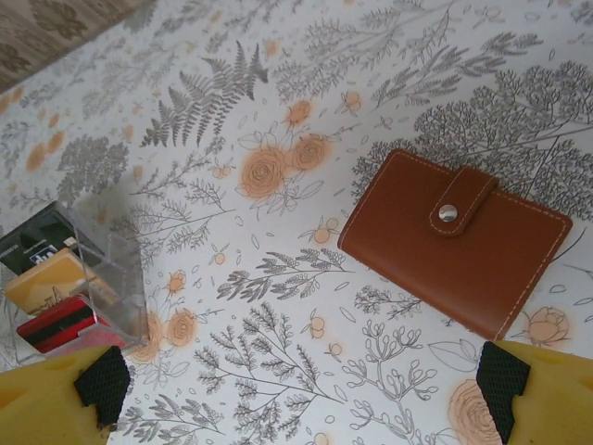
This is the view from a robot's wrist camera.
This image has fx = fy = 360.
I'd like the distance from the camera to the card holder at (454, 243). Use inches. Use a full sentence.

The range from the camera to the card holder at (454, 243) is 8 in.

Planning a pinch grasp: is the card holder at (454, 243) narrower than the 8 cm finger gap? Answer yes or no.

no

